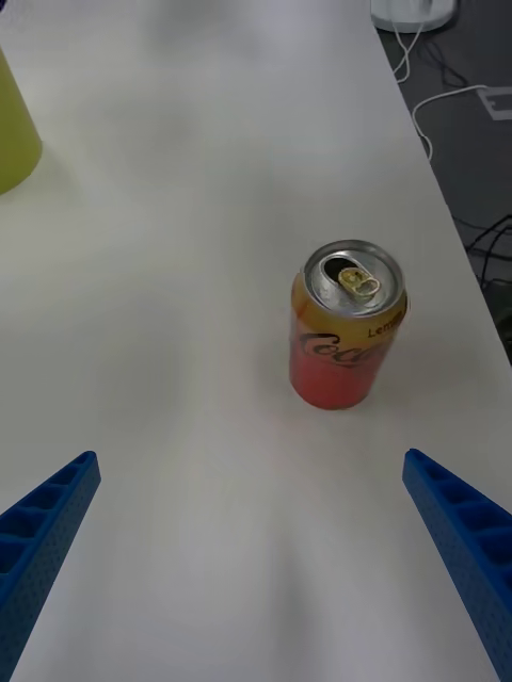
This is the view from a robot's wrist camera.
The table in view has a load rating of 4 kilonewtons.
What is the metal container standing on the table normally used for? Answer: Holding a beverage
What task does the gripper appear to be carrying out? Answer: The gripper appears to be approaching the can in order to pick it up.
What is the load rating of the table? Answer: The load rating of the table is 4 kilonewtons.
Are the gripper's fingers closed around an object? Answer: No, they are not.
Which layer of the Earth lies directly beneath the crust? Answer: The mantle lies directly beneath the Earth's crust.
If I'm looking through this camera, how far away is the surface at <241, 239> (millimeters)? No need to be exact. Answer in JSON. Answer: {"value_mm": 413}
